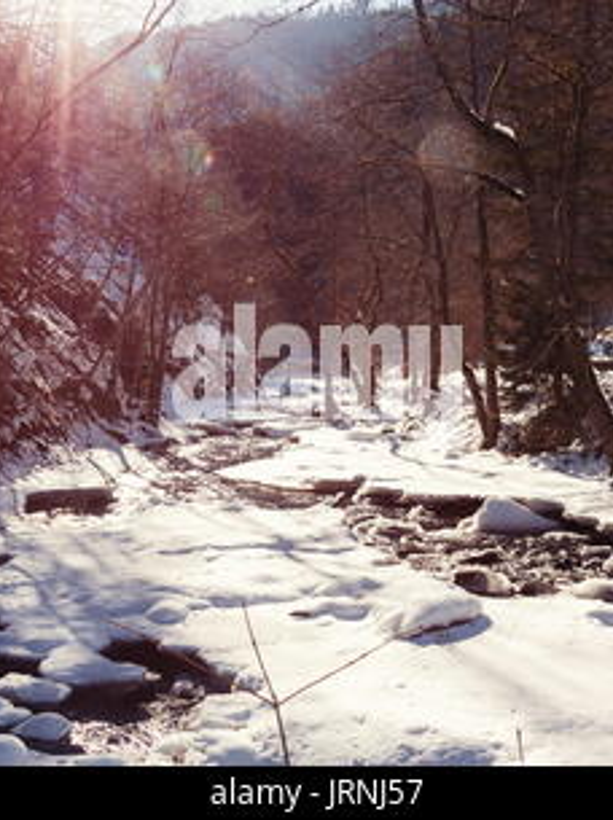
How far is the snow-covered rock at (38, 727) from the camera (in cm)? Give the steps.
Edges: (12, 728), (72, 728)
Physical size ≈ 30.7 cm
Size in the image = 72 − 12 = 60 px
Focal length ≈ 840 px
Depth = focal length × physical size ÷ size in the image = 840 × 30.7 ÷ 60 = 429.8 cm
